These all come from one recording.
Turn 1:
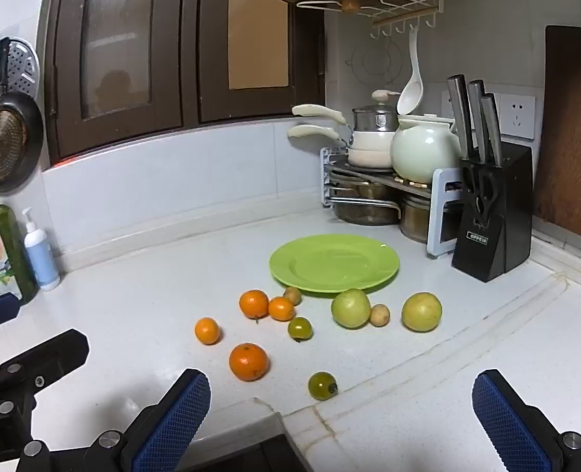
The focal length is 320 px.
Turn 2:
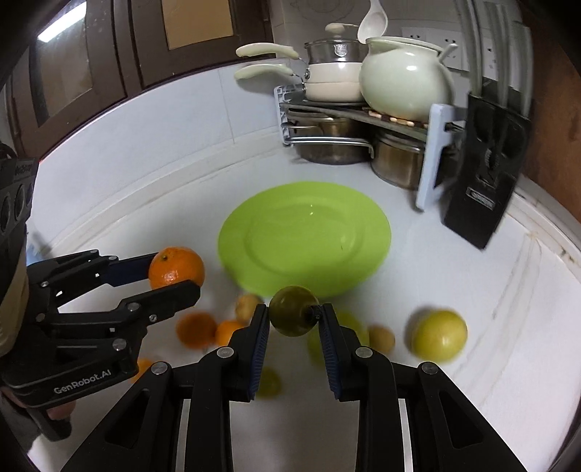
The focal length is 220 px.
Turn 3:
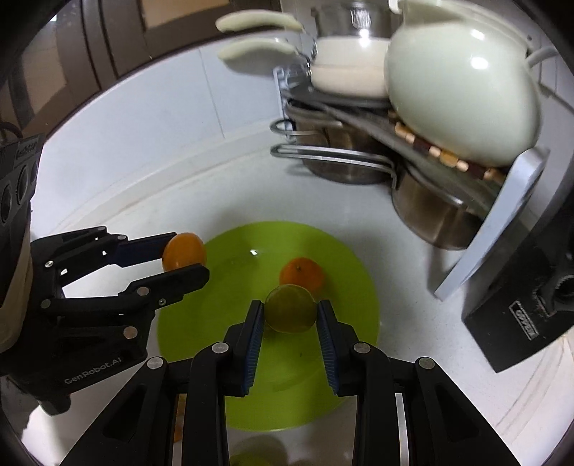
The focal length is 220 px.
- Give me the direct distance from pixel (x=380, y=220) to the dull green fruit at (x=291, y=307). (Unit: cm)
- approx 21.0 cm
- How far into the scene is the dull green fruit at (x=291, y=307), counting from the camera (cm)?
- I'd estimate 11.0 cm.
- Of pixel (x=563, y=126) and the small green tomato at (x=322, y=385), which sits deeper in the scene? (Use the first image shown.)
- Pixel (x=563, y=126), it's more distant.
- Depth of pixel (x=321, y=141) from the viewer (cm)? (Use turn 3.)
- 27.2 cm or so.
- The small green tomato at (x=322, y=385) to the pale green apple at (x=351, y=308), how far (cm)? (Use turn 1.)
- Approximately 11.5 cm.
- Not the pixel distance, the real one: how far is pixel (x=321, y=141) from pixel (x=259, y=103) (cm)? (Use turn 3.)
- approx 19.4 cm
